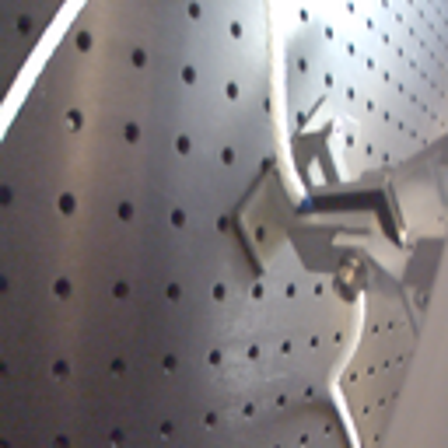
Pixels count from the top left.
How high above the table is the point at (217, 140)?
0.0 cm
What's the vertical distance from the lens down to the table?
14.3 cm
